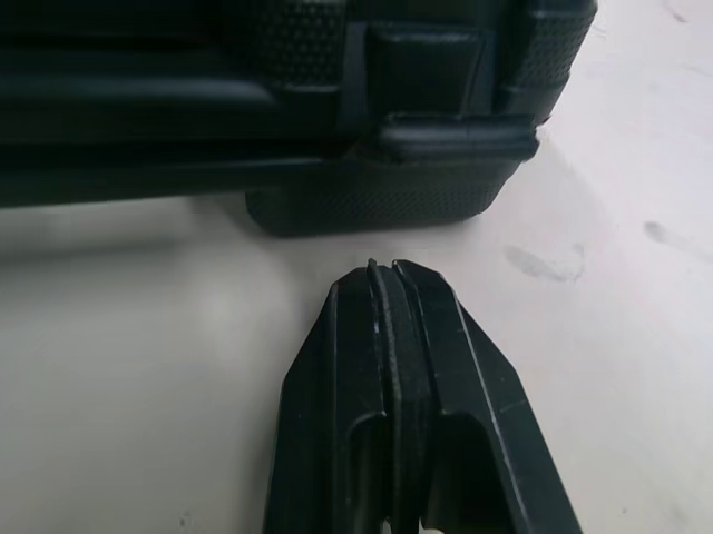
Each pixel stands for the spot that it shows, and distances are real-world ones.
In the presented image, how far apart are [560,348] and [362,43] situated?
7.6cm

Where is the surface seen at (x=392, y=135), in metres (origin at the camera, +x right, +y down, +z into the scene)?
(0.006, -0.021, 0.067)

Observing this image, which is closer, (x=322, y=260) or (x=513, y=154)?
(x=513, y=154)

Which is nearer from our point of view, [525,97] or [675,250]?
[525,97]

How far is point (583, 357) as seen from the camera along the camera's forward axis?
9.7 cm

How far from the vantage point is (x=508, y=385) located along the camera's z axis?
6.1 centimetres

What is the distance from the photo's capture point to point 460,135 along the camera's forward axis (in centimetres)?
7.1

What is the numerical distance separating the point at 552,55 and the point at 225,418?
3.31 inches

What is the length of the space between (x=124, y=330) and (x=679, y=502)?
112 mm

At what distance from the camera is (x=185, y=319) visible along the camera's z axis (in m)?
0.090

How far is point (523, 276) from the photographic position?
0.109 meters

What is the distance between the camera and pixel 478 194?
101mm

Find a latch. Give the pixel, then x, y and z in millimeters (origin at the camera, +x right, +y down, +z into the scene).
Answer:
(429, 50), at (11, -32, 63)

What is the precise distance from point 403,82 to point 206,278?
0.059 metres

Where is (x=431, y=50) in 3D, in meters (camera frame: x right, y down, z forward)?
(0.011, -0.032, 0.063)

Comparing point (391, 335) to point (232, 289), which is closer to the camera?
point (391, 335)

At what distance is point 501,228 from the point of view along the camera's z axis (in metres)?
0.118

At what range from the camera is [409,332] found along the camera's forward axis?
6.5 cm
